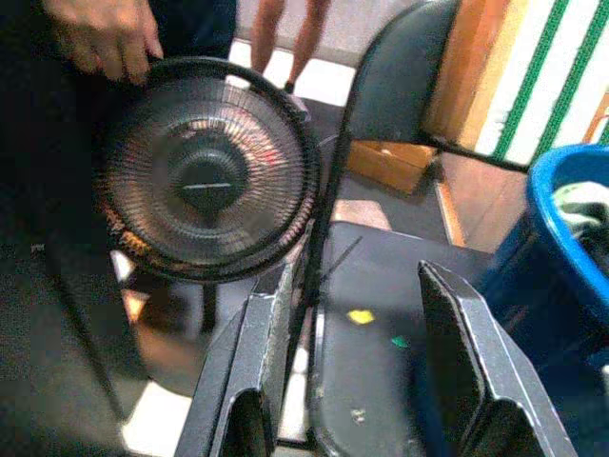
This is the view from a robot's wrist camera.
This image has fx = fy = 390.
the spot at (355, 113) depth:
473 millimetres
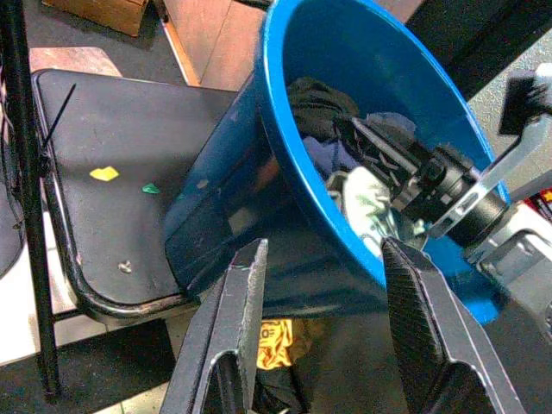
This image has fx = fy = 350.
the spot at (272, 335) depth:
838 millimetres
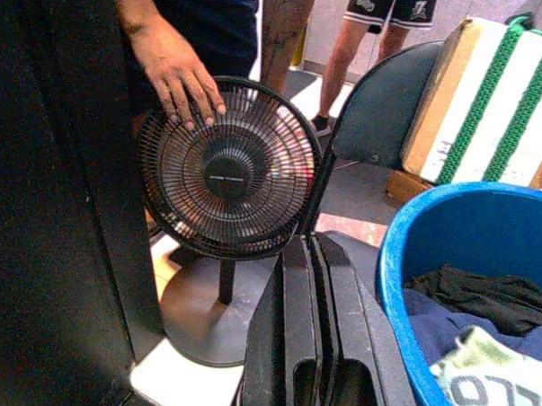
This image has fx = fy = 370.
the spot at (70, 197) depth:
474 millimetres
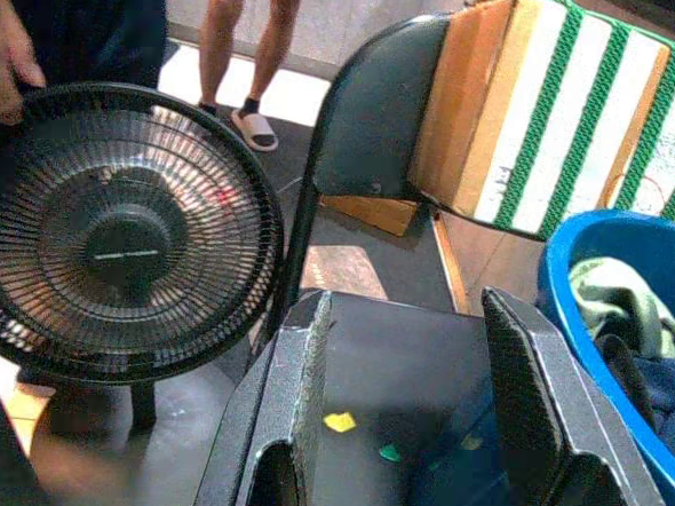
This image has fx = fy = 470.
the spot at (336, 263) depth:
1232 millimetres
